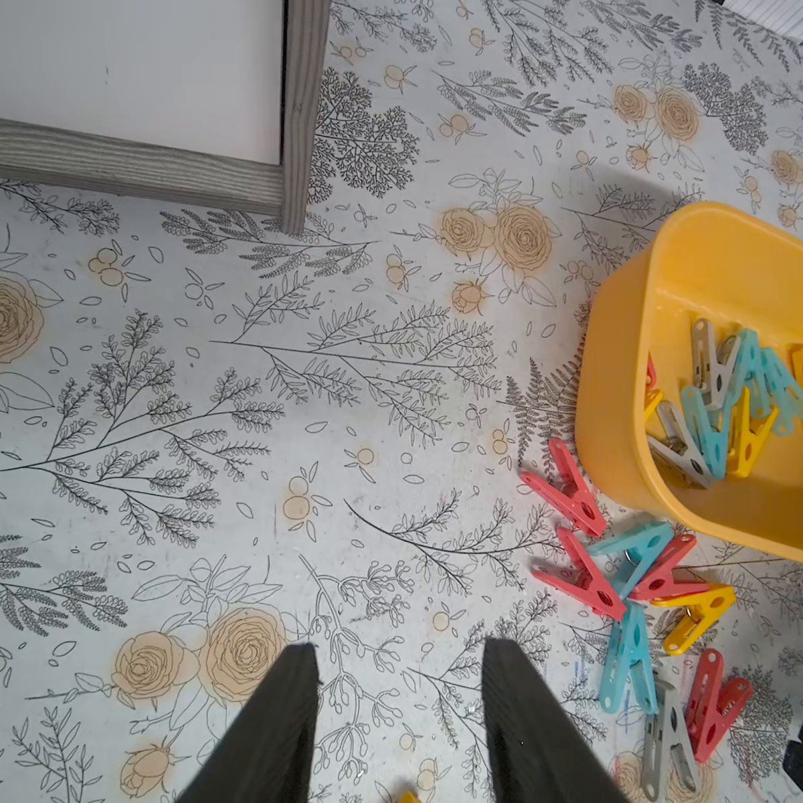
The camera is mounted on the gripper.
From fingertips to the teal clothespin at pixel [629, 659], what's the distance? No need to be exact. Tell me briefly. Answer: approx 8 inches
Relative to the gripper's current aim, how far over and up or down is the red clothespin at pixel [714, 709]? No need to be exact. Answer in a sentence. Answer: That's 7 inches to the right and 7 inches down.
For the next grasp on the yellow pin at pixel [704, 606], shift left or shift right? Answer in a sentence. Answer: The answer is right.
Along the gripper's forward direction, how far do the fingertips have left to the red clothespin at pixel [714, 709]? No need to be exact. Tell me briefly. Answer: Still 4 inches.
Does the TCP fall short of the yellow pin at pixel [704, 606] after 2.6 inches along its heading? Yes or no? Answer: Yes.
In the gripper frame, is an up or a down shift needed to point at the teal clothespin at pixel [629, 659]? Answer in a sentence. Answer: In the gripper's frame, the vertical direction toward the teal clothespin at pixel [629, 659] is down.
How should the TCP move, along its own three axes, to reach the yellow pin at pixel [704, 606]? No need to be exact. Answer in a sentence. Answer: The TCP reaches the yellow pin at pixel [704, 606] after a tool-frame translation of 7 inches to the right, 5 inches down and 5 inches forward.
